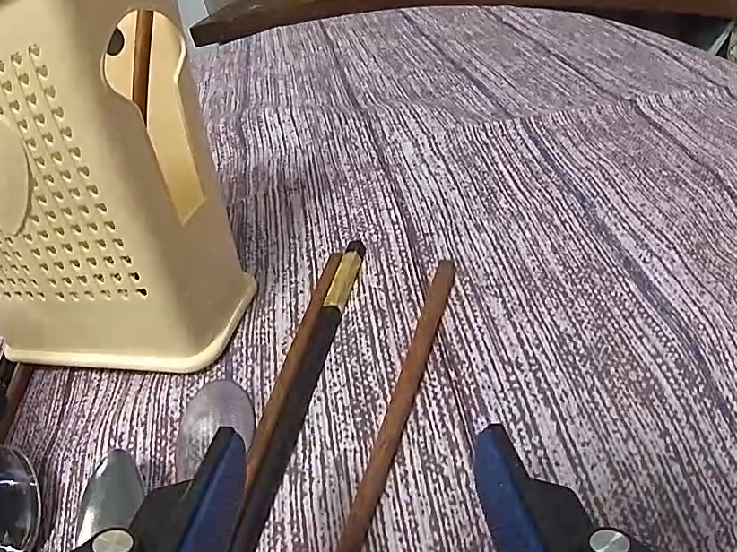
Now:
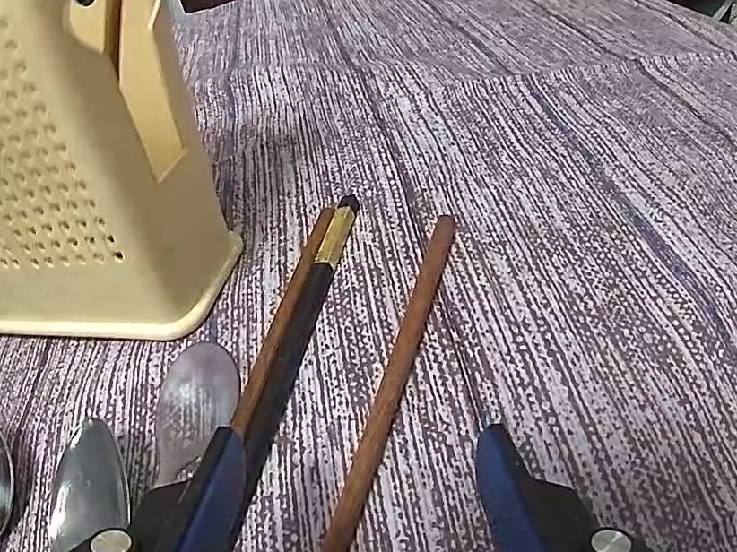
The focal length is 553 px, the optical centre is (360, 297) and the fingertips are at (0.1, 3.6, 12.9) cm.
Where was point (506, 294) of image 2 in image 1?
[500, 335]
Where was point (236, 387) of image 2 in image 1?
[250, 422]
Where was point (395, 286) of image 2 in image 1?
[398, 328]
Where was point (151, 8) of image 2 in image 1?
[176, 61]
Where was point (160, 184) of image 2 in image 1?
[183, 226]
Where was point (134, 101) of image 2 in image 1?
[160, 147]
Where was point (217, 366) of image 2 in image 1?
[233, 402]
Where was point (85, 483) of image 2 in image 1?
[109, 508]
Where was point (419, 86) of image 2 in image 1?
[422, 130]
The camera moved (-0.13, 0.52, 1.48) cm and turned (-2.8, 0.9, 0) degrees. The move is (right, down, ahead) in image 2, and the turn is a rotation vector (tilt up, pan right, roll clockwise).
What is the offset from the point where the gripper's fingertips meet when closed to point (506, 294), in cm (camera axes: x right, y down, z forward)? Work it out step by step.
Match in image 1: (500, 335)
Lens distortion: small
Corrected for the turn = (500, 335) rotated by (2.8, -0.9, 0) degrees = (491, 308)
Disparity in x = 491 - 506 = -15 px
Pixels from centre = 491 - 360 = 131 px
Depth = (focal length · move right - pixels from centre · move ahead) / disparity = (553 · (-0.13) - 131 · 1.48) / (-15) = (-71.89 - 193.88) / (-15) = -265.77 / (-15) = 17.7 cm
Right of the camera = (x - centre x) · depth / focal length = (506 - 360) · 17.7 / 553 = 4.7 cm
Down from the camera = (y - centre y) · depth / focal length = (294 - 297) · 17.7 / 553 = -0.1 cm
Offset = (right, down, depth) - fingertips = (4.7, -0.1, 17.7) - (0.1, 3.6, 12.9) = (4.6, -3.7, 4.8) cm
Would the fingertips close on that exact spot? no
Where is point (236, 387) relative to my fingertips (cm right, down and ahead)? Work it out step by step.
Match in image 1: (250, 422)
Lens distortion: small
Corrected for the turn = (250, 422) rotated by (2.8, -0.9, 0) degrees = (242, 394)
Disparity in y = 394 - 387 = 7 px, too small to triangulate
Estimated depth ≈ 16.9 cm
Right of the camera = (x - centre x) · depth / focal length = (236 - 360) · 16.9 / 553 = -3.8 cm
Down from the camera = (y - centre y) · depth / focal length = (387 - 297) · 16.9 / 553 = 2.8 cm
Offset = (right, down, depth) - fingertips = (-3.8, 2.8, 16.9) - (0.1, 3.6, 12.9) = (-3.9, -0.8, 4.0) cm
Would the fingertips close on that exact spot? no
